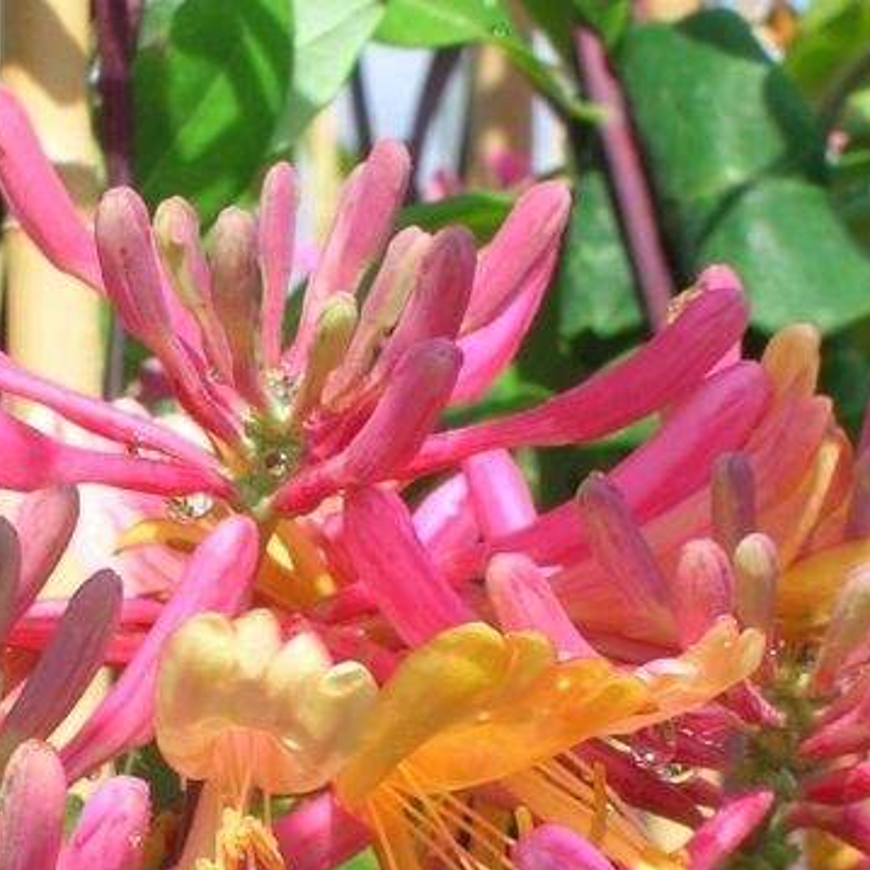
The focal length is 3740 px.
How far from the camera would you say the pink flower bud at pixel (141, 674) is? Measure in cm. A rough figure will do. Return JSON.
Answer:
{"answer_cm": 34}
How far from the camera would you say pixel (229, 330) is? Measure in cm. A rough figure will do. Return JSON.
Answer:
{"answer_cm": 35}
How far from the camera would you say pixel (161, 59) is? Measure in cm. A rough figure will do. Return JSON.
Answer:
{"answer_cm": 45}
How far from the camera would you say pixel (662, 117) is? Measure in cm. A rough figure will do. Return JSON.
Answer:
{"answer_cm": 56}
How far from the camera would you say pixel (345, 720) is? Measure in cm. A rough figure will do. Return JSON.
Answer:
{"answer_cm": 32}
